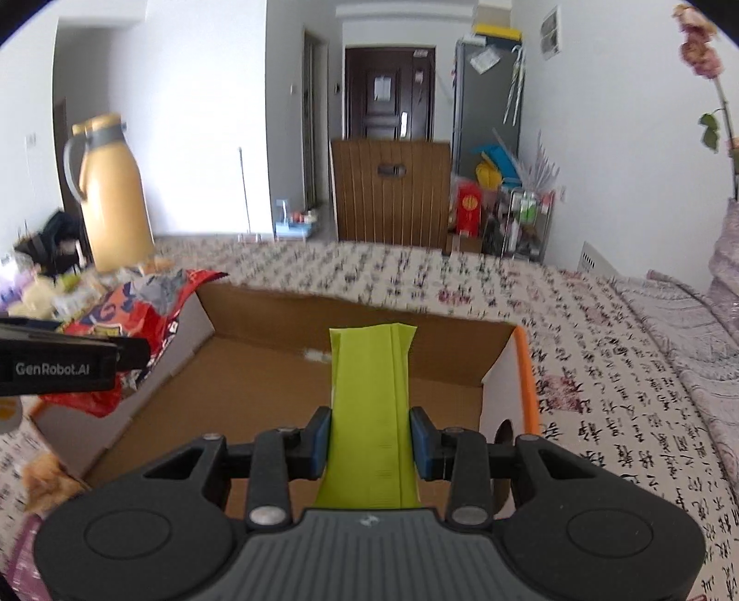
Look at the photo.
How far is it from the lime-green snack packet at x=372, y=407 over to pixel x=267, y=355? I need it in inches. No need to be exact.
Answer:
I get 9 inches.
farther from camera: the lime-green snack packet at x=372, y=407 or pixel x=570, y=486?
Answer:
the lime-green snack packet at x=372, y=407
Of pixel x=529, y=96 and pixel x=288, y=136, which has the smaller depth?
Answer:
That would be pixel x=529, y=96.
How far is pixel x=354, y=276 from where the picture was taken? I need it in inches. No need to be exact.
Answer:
Close to 19 inches.
